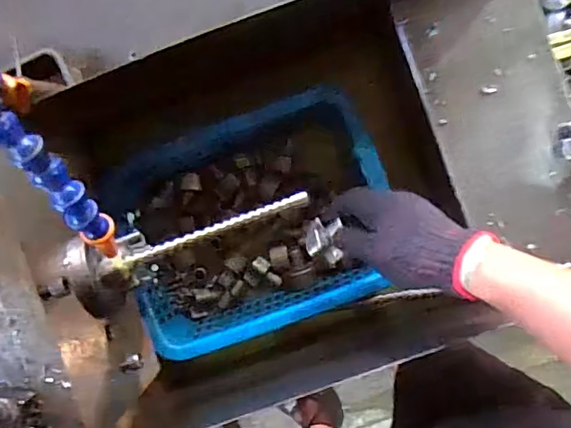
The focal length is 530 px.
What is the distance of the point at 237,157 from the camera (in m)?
0.694

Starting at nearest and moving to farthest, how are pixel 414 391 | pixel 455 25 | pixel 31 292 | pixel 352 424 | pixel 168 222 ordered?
pixel 31 292 → pixel 455 25 → pixel 168 222 → pixel 414 391 → pixel 352 424

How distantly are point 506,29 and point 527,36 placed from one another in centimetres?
2.4

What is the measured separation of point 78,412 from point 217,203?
0.343m

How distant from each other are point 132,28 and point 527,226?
39.32 inches

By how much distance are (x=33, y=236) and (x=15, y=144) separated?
4.18 inches

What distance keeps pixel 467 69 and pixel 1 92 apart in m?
0.459

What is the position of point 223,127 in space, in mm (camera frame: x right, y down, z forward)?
(-80, -112, 688)

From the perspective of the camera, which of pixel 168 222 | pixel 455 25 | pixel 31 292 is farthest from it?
pixel 168 222

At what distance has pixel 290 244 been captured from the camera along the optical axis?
70.2cm

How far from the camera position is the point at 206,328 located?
26.77 inches

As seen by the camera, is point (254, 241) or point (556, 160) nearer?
point (556, 160)

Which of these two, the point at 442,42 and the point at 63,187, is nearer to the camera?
the point at 63,187

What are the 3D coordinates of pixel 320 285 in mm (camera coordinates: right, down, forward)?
(46, 92, 685)

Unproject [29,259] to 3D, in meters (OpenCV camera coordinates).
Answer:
(-0.196, 0.035, 0.408)

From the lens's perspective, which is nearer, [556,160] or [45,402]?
[45,402]

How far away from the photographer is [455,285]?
0.449 meters

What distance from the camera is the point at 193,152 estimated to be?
0.687 m

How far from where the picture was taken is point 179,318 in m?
0.690

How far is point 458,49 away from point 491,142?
0.106 metres

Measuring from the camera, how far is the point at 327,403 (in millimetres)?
1279

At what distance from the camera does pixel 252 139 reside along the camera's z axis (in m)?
0.692

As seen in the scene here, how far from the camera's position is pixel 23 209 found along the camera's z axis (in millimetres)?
410
